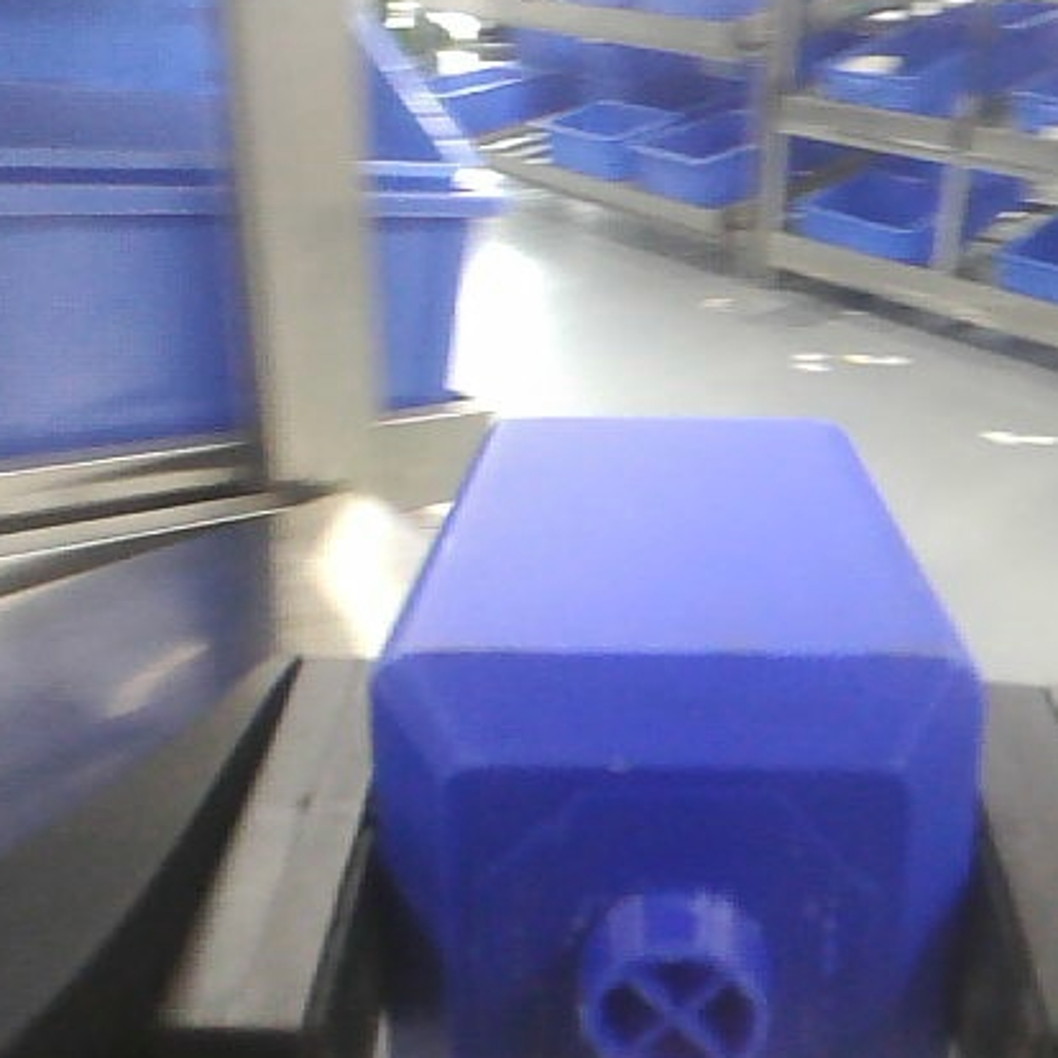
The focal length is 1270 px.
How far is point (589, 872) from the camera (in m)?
0.085
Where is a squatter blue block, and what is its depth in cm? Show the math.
Location: (678, 693)
Edges: (377, 773), (977, 789)
Span in the image = sqrt((977 - 377)^2 + (789 - 773)^2) = 600 px
Real span: about 4.2 cm
Distance = focal length * real span / span in the image = 1270 * 4.2 / 600 = 8.9 cm
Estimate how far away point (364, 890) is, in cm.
8.7
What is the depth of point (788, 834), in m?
0.084
